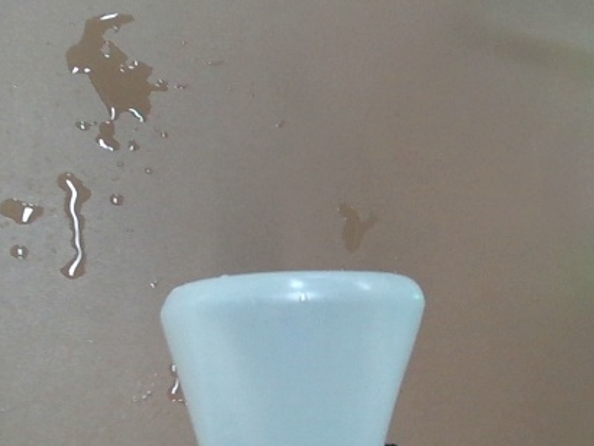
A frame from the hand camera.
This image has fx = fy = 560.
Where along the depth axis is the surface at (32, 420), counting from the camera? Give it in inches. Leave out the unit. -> 12.8
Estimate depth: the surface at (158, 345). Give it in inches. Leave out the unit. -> 14.2
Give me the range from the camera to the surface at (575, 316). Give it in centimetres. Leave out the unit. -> 46.5
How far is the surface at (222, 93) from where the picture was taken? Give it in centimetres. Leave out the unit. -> 45.0
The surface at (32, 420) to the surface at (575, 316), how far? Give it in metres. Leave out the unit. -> 0.420
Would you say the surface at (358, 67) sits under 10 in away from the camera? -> no
